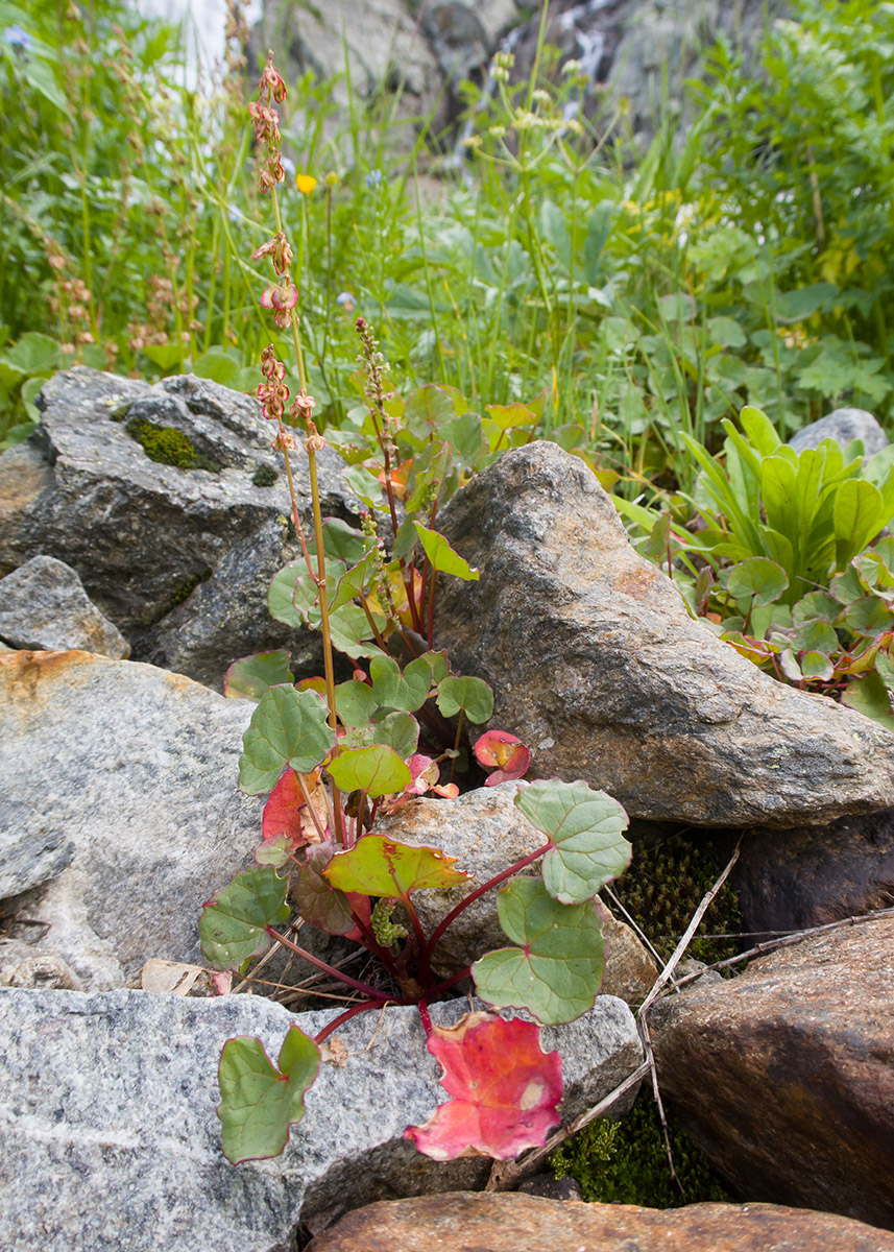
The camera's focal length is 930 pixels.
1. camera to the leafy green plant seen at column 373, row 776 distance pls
Somewhere near 22.9 cm.
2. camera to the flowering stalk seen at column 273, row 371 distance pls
Somewhere near 21.3 cm.
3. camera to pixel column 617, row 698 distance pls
Somewhere near 28.3 cm.
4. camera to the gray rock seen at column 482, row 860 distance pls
Somewhere near 24.8 cm.
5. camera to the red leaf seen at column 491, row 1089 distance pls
Somewhere near 20.4 cm.
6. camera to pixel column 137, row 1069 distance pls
Somewhere near 21.5 cm.
